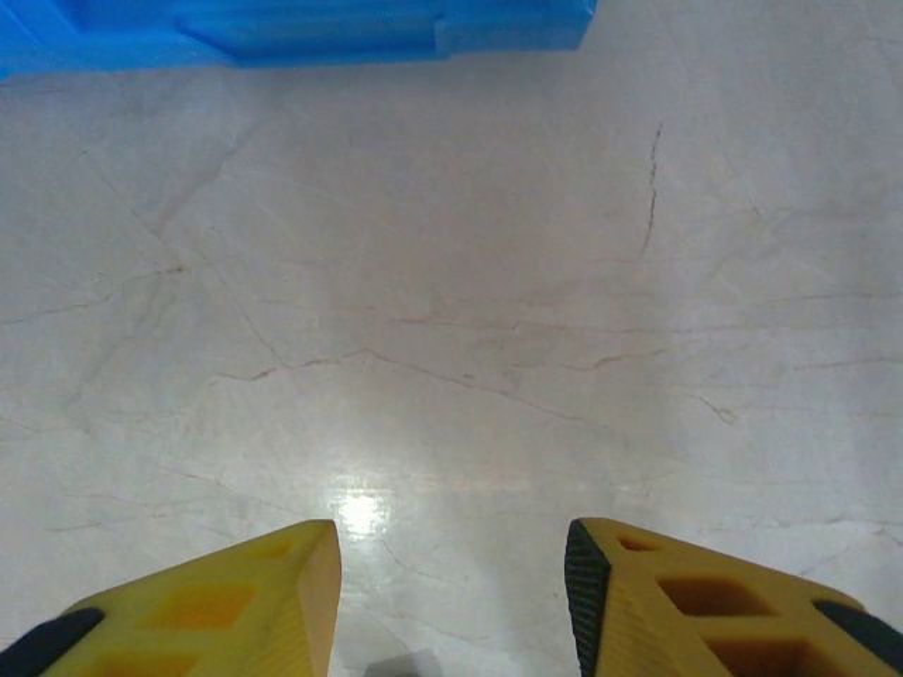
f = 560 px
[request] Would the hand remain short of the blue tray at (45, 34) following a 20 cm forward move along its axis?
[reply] No.
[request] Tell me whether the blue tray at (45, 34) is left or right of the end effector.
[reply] Should be left.
